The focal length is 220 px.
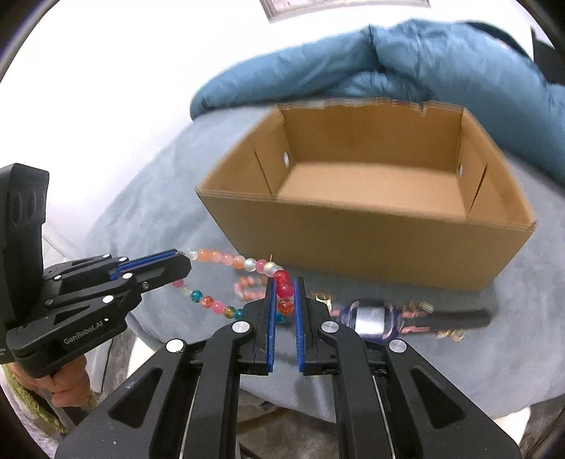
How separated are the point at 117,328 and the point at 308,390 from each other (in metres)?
0.166

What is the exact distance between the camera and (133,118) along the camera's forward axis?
0.826 metres

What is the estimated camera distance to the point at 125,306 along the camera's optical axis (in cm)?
10.6

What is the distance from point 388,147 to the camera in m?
0.281

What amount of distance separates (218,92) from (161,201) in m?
0.577

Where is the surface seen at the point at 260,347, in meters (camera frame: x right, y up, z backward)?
(-0.010, -0.042, -0.070)

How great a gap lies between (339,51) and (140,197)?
0.744 m

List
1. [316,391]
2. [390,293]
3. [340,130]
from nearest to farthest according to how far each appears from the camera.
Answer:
[316,391]
[390,293]
[340,130]

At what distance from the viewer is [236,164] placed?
255mm

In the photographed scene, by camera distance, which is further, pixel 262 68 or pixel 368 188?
pixel 262 68

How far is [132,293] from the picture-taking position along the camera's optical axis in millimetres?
118

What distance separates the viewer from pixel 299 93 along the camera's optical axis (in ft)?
2.033

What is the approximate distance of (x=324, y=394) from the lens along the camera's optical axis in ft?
0.509

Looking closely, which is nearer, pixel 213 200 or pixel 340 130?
pixel 213 200

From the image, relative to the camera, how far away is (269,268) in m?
0.139

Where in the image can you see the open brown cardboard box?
[370,197]

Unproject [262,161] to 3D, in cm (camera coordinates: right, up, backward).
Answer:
(-3.7, 10.2, -30.2)

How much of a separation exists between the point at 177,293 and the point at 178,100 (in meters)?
1.188
